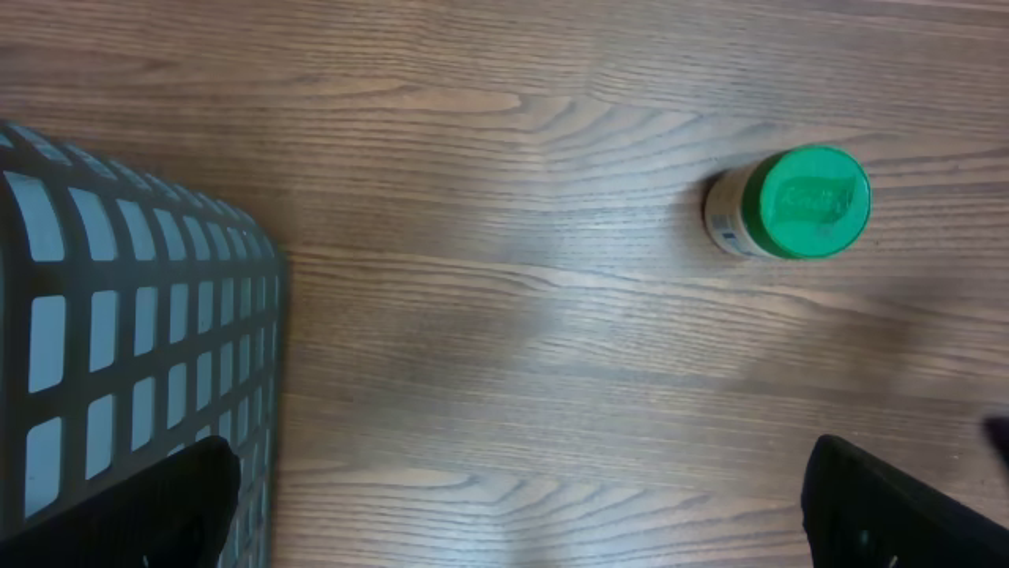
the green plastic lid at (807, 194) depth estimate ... 29.3 centimetres
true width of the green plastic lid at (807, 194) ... 7.0 centimetres
